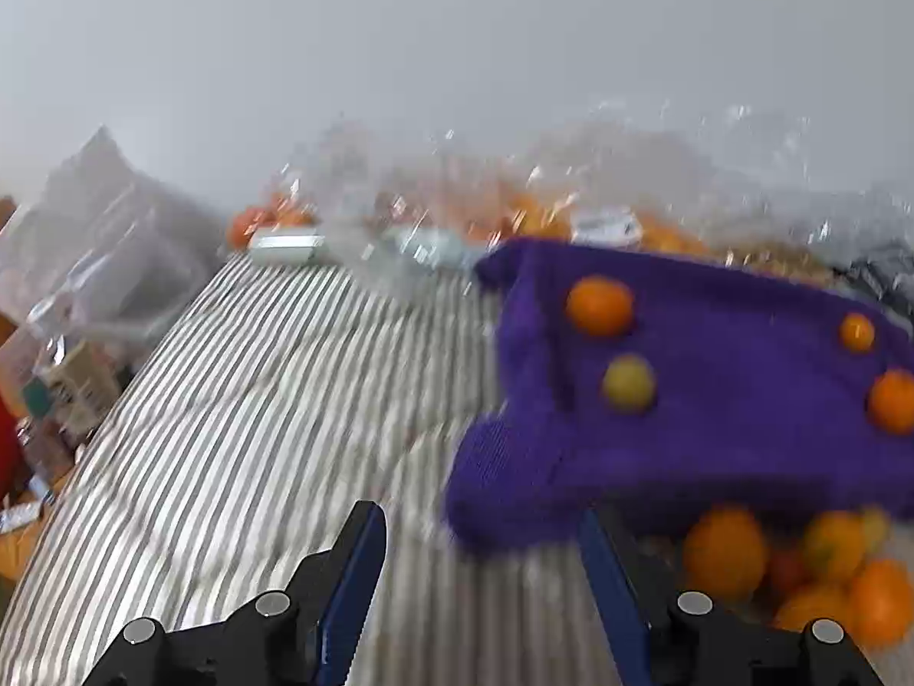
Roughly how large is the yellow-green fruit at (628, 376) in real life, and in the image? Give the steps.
Physical size: about 2.7 cm
Endpoints: (628, 355), (628, 411)
Apparent size = 411 - 355 = 56 px
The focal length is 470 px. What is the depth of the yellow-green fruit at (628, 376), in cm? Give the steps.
Depth = focal length * physical size / apparent size = 470 * 2.7 / 56 = 22.7 cm
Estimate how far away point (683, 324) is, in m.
0.300
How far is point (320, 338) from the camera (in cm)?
27.0
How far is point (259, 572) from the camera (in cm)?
15.5
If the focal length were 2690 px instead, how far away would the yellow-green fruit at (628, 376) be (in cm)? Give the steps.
Depth = focal length * physical size / apparent size = 2690 * 2.7 / 56 = 129.7 cm
